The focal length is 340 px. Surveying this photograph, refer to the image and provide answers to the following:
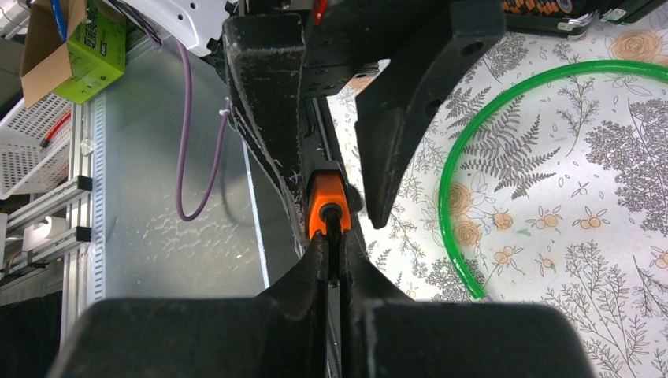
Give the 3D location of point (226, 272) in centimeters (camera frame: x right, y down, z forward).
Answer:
(-16.0, 11.5, 49.1)

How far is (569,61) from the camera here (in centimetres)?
36.6

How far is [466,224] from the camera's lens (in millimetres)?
374

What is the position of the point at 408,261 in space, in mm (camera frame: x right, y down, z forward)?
(82, 79, 391)

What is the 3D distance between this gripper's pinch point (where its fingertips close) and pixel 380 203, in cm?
4.1

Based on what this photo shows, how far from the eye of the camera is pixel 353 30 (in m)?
0.116

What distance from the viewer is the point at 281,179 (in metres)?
0.152

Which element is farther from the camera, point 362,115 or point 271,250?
point 271,250

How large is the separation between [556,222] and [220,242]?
0.430m

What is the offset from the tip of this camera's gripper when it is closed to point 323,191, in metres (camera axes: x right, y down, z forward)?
(-0.006, -0.019, 0.013)

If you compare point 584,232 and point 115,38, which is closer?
point 584,232

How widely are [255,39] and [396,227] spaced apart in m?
0.337

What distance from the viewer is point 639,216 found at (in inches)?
12.31

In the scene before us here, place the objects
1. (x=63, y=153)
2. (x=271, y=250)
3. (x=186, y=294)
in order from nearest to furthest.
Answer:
(x=271, y=250)
(x=186, y=294)
(x=63, y=153)

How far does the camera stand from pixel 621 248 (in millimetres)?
313

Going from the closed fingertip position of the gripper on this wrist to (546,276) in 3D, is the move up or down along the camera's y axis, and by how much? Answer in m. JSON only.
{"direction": "down", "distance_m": 0.064}

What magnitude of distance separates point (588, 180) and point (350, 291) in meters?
0.357

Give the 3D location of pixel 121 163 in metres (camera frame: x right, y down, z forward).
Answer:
(-0.419, -0.057, 0.656)

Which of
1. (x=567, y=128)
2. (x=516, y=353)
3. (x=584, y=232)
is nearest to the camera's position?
(x=516, y=353)

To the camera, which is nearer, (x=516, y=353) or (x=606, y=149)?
(x=516, y=353)

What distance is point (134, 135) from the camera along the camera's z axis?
660mm

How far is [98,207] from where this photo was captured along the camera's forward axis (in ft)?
2.154

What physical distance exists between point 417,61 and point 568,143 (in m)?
0.305

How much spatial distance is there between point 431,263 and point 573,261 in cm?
13.6

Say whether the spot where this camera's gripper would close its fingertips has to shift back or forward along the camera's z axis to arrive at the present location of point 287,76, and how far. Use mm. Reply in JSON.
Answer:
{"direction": "back", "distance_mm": 43}

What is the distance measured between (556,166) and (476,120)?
95 millimetres

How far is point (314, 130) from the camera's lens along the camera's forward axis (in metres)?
0.483
